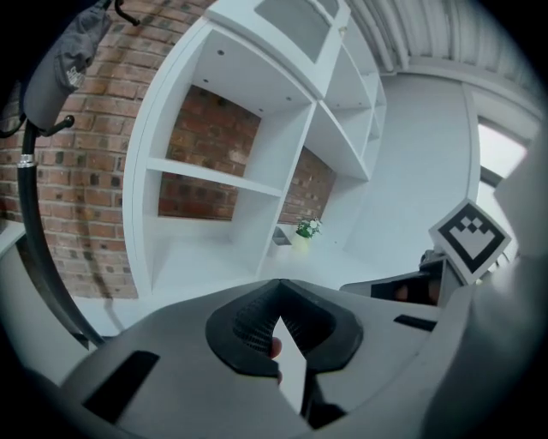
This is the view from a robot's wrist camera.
Query: Give me the depth of pixel (300,303). (Unit: metres)
Result: Approximately 0.078 metres.
Query: please estimate depth for pixel (277,326)
(Unit: metres)
Result: Approximately 0.224 metres.
Query: How far off is pixel (260,272) from whoever took this picture in metres?
Result: Approximately 0.380 metres.
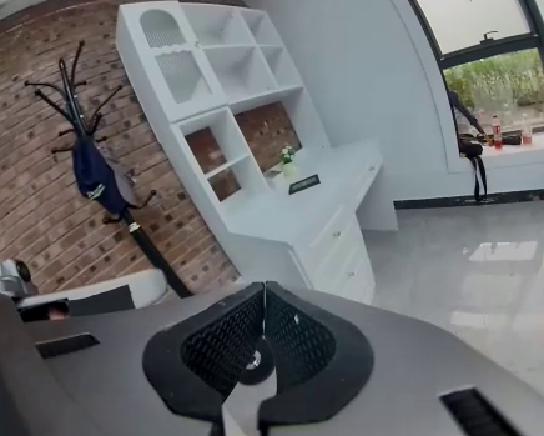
Query: Give me the depth of pixel (110,119). (Unit: metres)
Result: Approximately 0.662 metres.
Query: please estimate depth for pixel (436,198)
(Unit: metres)
Result: Approximately 1.227 metres.
Query: How far off is pixel (348,201) from whoever took this picture in metres?
Result: Approximately 0.746 metres.
